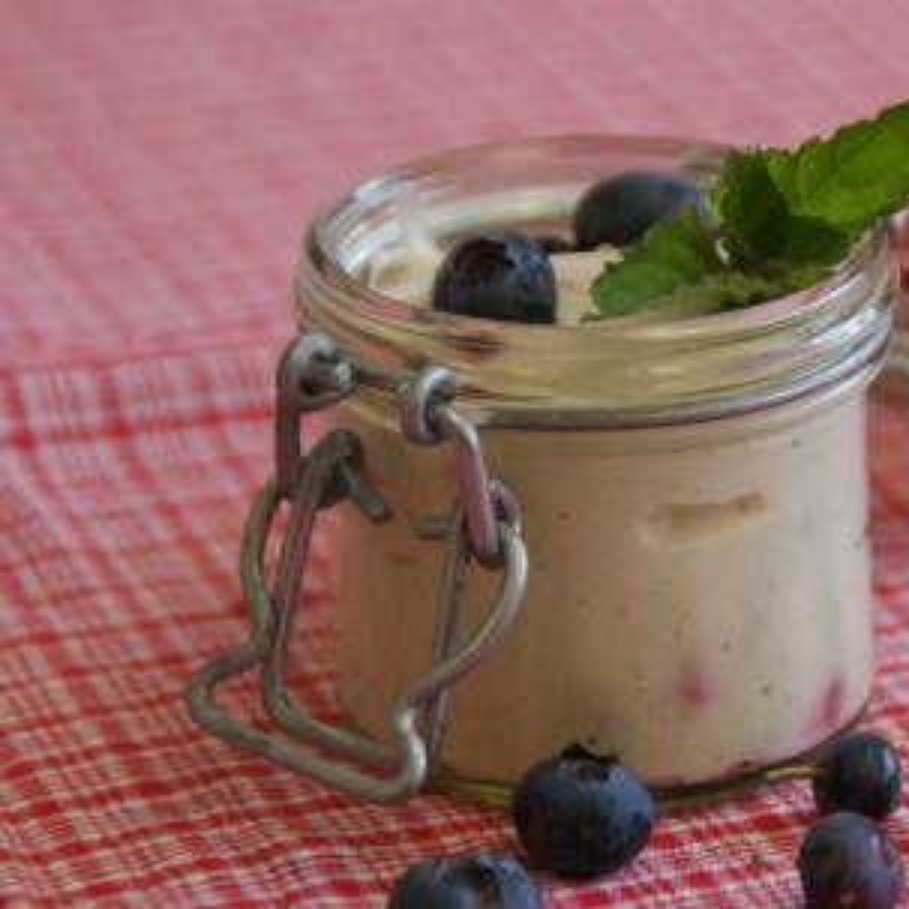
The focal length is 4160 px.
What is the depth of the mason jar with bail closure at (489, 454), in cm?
48.6
